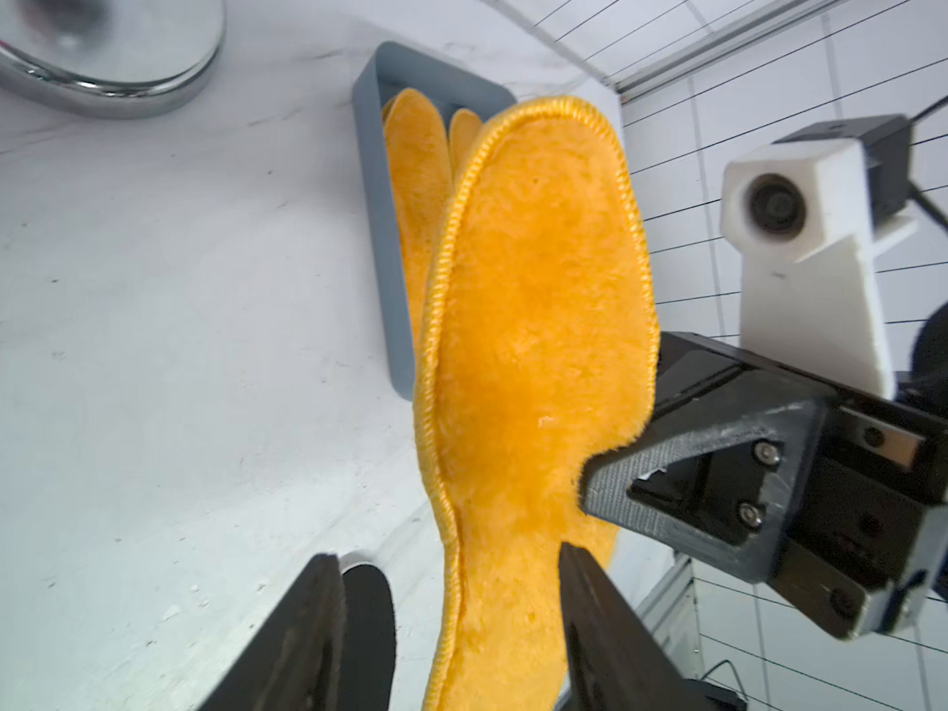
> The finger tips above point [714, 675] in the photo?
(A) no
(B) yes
B
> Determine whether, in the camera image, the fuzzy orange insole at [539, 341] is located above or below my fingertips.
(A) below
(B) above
B
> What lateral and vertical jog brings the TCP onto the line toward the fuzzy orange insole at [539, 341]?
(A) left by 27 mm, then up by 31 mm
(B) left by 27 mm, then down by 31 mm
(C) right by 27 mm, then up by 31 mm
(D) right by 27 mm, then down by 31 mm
C
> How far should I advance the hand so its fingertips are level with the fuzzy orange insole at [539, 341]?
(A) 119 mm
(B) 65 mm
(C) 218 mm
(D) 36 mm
D
